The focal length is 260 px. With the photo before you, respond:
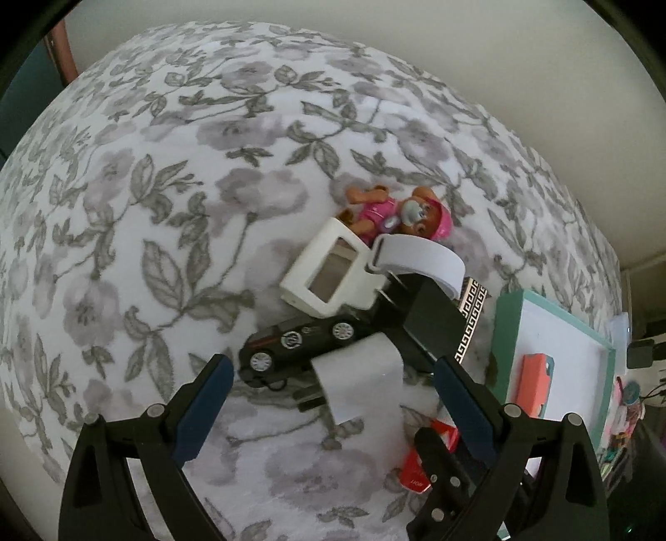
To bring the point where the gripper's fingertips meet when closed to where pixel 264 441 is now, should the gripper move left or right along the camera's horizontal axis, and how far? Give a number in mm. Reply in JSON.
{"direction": "left", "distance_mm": 41}

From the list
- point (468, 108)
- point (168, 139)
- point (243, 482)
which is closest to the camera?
point (243, 482)

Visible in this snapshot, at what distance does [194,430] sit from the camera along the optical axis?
0.221 feet

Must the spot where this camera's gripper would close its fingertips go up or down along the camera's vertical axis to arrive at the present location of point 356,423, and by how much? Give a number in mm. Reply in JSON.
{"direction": "down", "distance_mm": 52}

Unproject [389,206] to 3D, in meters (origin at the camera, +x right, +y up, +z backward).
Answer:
(0.038, 0.052, -0.160)

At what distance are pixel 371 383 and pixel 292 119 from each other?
0.215 m

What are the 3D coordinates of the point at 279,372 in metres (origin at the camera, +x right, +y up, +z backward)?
(-0.026, -0.042, -0.119)

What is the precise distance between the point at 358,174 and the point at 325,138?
0.152ft

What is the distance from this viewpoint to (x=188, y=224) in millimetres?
156

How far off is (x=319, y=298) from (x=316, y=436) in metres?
0.087

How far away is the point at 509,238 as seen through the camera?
0.205m

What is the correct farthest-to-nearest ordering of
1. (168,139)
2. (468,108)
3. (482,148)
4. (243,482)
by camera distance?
(468,108)
(482,148)
(168,139)
(243,482)

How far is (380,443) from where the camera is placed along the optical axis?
14.5 centimetres

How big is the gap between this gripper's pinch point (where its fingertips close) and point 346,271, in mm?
46

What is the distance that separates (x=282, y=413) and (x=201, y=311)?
8.1 centimetres

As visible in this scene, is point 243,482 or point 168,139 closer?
point 243,482

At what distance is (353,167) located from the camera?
0.190 m

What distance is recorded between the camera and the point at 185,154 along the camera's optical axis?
167 millimetres

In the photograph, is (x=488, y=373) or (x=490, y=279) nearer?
(x=488, y=373)

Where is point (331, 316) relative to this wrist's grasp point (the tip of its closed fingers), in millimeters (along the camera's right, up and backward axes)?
(0, 19, -5)

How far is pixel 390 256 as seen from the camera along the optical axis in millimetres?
137

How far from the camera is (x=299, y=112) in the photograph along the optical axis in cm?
19.7

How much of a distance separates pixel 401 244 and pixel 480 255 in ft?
0.351

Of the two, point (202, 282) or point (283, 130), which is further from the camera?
point (283, 130)

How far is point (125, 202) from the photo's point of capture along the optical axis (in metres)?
0.149

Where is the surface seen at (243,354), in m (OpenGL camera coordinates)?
(-0.045, -0.035, -0.121)
